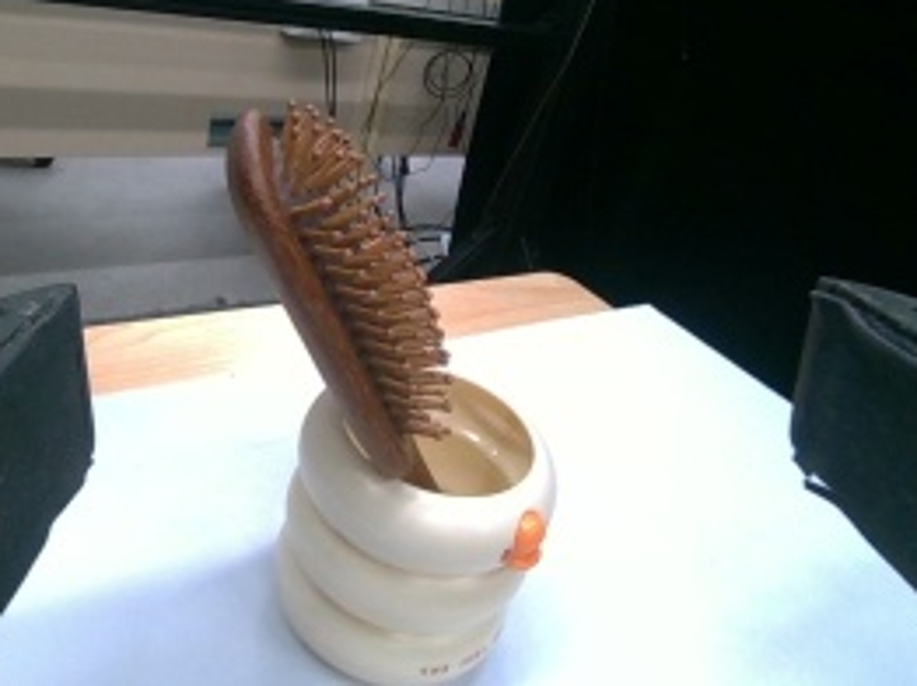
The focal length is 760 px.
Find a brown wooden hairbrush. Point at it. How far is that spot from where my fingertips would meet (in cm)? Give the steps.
Where the fingertips would meet: at (426, 316), depth ≈ 11.4 cm
Brown wooden hairbrush: at (302, 183), depth ≈ 21.7 cm
Ahead = object depth − fingertip depth = 21.7 − 11.4 = 10.3 cm
Right of the fingertips ≈ -2.7 cm
Down from the fingertips ≈ -3.1 cm
Straight-line distance = √(ahead² + right² + down²) = √(10.3² + (-2.7)² + (-3.1)²) = 11.1 cm
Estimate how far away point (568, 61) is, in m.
1.422
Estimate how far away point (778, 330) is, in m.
1.362
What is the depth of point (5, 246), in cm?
169.2
